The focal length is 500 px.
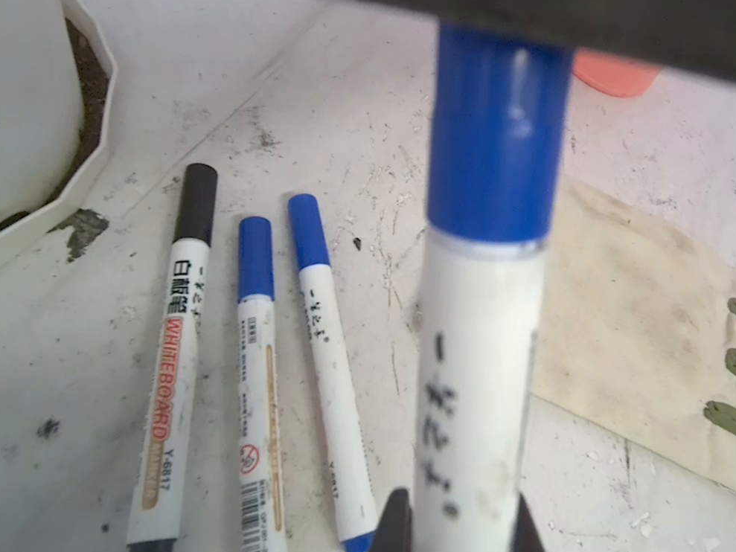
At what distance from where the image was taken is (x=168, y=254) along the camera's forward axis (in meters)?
0.22

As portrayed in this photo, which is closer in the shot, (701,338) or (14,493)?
(14,493)

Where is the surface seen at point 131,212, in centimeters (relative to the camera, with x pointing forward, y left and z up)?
(22.7, 9.5, 2.6)

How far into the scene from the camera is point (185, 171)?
0.23m

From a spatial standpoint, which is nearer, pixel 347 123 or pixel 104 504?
pixel 104 504

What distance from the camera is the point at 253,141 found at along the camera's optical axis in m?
0.25

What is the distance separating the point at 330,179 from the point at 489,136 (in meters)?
0.22

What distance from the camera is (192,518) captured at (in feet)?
0.62

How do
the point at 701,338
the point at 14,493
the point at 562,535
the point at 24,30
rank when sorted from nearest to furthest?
1. the point at 24,30
2. the point at 14,493
3. the point at 562,535
4. the point at 701,338

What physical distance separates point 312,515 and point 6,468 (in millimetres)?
96

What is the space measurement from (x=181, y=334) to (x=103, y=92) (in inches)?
4.38

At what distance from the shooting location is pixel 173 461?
0.18 metres

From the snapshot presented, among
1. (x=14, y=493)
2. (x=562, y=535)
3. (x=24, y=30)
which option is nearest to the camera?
(x=24, y=30)

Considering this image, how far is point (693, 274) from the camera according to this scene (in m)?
0.27

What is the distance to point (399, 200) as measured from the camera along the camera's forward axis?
0.846ft

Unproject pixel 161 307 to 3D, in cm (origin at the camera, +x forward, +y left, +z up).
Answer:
(21.4, 7.8, -1.0)

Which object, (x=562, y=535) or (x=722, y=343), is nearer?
(x=562, y=535)

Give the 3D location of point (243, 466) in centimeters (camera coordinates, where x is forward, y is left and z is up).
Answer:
(18.7, 4.0, -6.0)

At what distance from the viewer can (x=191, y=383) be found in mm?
196

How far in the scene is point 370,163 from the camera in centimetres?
26.3

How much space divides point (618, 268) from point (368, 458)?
0.16 metres

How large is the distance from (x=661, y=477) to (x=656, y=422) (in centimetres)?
2.3

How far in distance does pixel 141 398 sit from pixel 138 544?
1.83 inches
